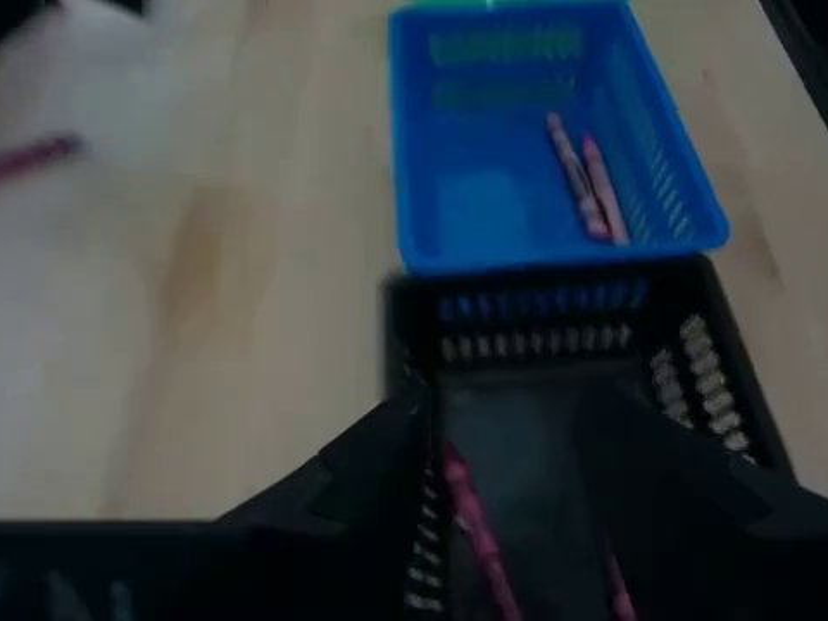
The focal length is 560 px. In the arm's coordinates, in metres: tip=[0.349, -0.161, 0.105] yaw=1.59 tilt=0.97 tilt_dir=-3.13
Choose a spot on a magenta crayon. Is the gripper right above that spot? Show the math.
Magenta crayon: pixel (468, 508)
Spot straight below the gripper: (493, 538)
Error right in the picture ≈ -0.008 m
Error up in the picture ≈ 0.009 m
Picture right, in the arm's axes = (cos(yaw), sin(yaw)) = (cos(1.59), sin(1.59)) = (-0.019, 1.000)
Picture up, in the arm's axes = (-sin(yaw), cos(yaw)) = (-1.000, -0.019)
Move = error right × picture right + error up × picture up = -0.008 × (-0.019, 1.000) + 0.009 × (-1.000, -0.019) = (-0.009, -0.008) m
New position = tip + move = (0.349, -0.161) + (-0.009, -0.008) = (0.340, -0.169) m
Distance to move = √((-0.009)² + (-0.008)²) = 0.012 m
Lined up (within 0.02 m)? 0.012 < 0.02, so yes
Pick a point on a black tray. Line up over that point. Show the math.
Black tray: pixel (701, 380)
Spot straight below the gripper: (493, 538)
Error right in the picture ≈ 0.069 m
Error up in the picture ≈ 0.042 m
Picture right, in the arm's axes = (cos(yaw), sin(yaw)) = (cos(1.59), sin(1.59)) = (-0.019, 1.000)
Picture up, in the arm's axes = (-sin(yaw), cos(yaw)) = (-1.000, -0.019)
Move = error right × picture right + error up × picture up = 0.069 × (-0.019, 1.000) + 0.042 × (-1.000, -0.019) = (-0.043, 0.068) m
New position = tip + move = (0.349, -0.161) + (-0.043, 0.068) = (0.306, -0.093) m
Distance to move = √((-0.043)² + 0.068²) = 0.080 m
Already lined up (within 0.02 m)? 0.080 ≥ 0.02, so no
